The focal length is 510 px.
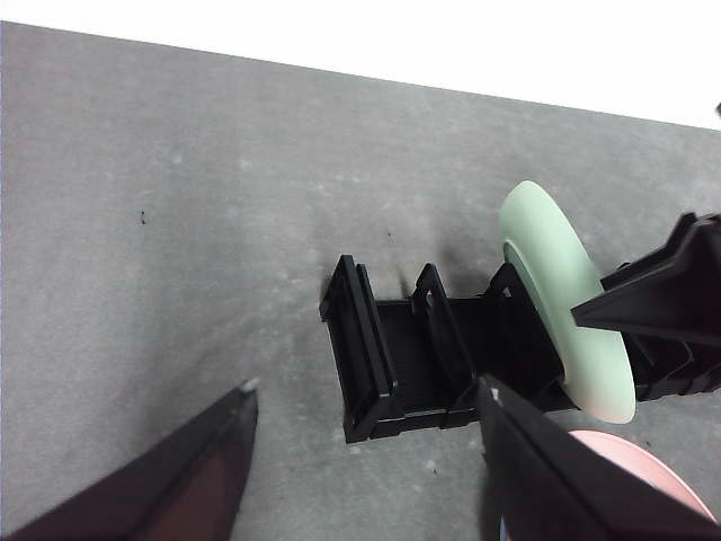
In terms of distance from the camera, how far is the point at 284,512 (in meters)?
0.345

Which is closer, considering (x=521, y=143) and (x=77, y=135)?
(x=77, y=135)

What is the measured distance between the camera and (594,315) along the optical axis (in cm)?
30.3

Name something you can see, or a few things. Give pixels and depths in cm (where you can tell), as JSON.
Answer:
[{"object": "rack", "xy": [394, 361]}, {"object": "green plate", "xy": [558, 293], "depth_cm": 33.7}]

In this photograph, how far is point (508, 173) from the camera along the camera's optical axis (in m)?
0.672

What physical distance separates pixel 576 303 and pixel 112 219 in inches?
15.11

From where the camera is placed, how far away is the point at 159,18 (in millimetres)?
606

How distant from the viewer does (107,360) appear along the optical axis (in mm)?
374

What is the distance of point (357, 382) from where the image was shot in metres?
0.378

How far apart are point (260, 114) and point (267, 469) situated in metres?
0.408

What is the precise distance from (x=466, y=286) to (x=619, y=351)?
8.40 inches

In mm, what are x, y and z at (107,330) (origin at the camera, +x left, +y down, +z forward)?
(197, 45, 387)

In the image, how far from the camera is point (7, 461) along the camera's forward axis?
1.042 feet

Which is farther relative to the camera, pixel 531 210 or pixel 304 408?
pixel 304 408

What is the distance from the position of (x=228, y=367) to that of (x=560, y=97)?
0.694 metres

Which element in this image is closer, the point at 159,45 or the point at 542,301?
the point at 542,301

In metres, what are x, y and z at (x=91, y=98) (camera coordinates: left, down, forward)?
(0.289, -0.180, 0.536)

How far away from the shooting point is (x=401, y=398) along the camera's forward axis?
1.353 feet
